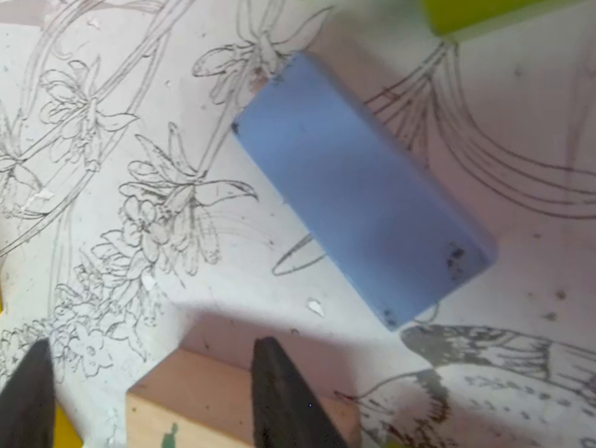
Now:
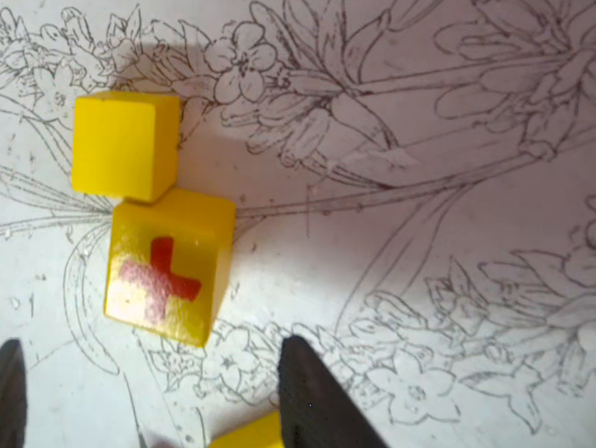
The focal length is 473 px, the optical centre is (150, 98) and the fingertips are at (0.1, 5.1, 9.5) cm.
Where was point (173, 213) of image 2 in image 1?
out of view
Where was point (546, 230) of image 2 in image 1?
[110, 216]
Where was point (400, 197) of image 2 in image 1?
[51, 218]
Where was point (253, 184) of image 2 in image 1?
out of view
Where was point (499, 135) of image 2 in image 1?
[76, 163]
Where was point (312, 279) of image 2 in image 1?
[33, 287]
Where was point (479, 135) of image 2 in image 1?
[69, 167]
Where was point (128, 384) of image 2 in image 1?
out of view
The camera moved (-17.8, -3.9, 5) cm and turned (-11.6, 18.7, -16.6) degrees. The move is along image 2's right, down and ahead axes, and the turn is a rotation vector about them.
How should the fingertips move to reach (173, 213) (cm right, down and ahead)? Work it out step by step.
Same point in image 1: out of view, so can't triangulate
Depth ~ 12.5 cm
Right of the camera ~ 0.6 cm
Down from the camera ~ 2.8 cm
Offset = (right, down, depth) - fingertips = (0.6, 2.8, 12.5) - (0.1, 5.1, 9.5) = (0.5, -2.3, 3.0) cm
Between the fingers? no
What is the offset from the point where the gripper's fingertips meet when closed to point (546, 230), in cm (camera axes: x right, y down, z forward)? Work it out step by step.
Same point in image 1: (110, 216)
Lens distortion: small
Corrected for the turn = (110, 216) rotated by (11.6, -18.7, 16.6) degrees = (-72, 84)
Disparity in x = -72 - 546 = -618 px
Pixels from centre = -72 - 150 = -222 px
Depth = (focal length * move right - pixels from centre * move ahead) / disparity = (473 * (-17.8) - (-222) * 5) / (-618) = (-8419.4 - (-1110)) / (-618) = -7309.4 / (-618) = 11.8 cm
Right of the camera ~ 9.9 cm
Down from the camera ~ 3.1 cm
Offset = (right, down, depth) - fingertips = (9.9, 3.1, 11.8) - (0.1, 5.1, 9.5) = (9.8, -2.0, 2.3) cm
Between the fingers? no
